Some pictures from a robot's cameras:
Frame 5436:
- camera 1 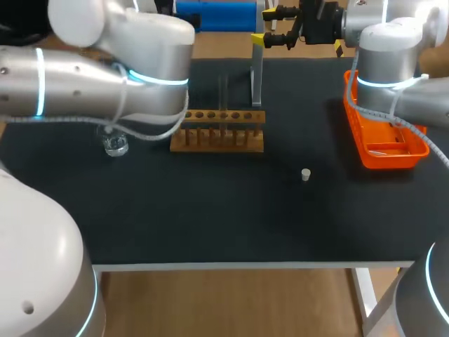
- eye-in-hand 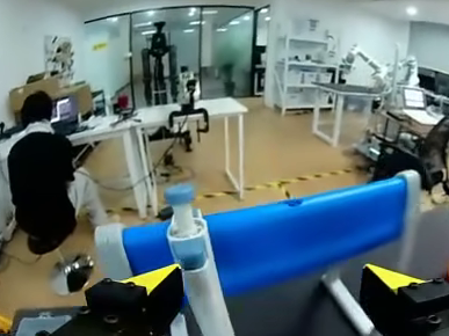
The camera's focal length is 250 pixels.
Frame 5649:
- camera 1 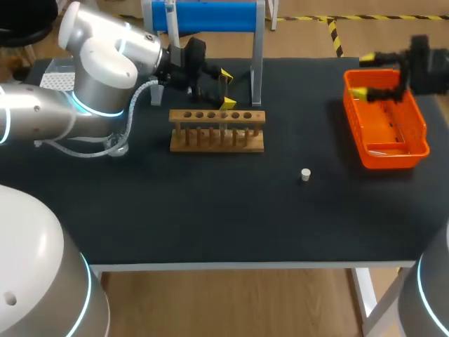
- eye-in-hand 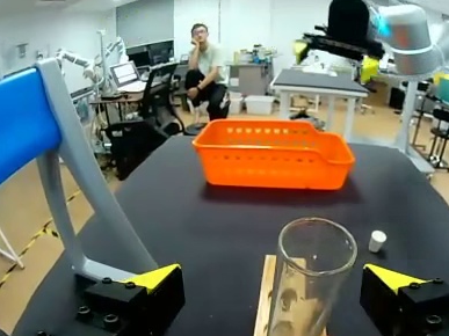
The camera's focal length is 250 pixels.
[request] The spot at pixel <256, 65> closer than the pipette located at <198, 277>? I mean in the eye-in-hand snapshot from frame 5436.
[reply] no
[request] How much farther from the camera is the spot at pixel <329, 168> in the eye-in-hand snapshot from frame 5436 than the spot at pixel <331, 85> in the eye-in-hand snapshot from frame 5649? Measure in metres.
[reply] 0.80 m
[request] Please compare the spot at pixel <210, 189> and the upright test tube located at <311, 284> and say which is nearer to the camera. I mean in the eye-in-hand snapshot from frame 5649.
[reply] the upright test tube located at <311, 284>
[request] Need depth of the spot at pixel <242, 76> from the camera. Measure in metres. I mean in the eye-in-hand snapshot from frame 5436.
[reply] approx. 5.58 m
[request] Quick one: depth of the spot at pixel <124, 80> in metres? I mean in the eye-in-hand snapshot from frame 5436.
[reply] approx. 5.06 m
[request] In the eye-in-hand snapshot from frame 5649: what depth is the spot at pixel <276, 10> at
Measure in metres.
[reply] approx. 4.23 m
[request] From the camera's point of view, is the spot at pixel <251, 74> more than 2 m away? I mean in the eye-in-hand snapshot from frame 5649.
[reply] yes
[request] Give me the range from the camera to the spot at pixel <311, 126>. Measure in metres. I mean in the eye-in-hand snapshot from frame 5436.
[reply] approx. 3.68 m
